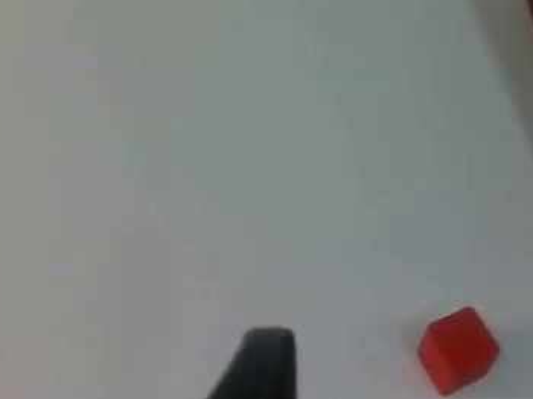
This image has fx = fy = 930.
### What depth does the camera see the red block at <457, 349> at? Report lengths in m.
Approx. 0.465 metres

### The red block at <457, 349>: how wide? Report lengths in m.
Approx. 0.038 metres

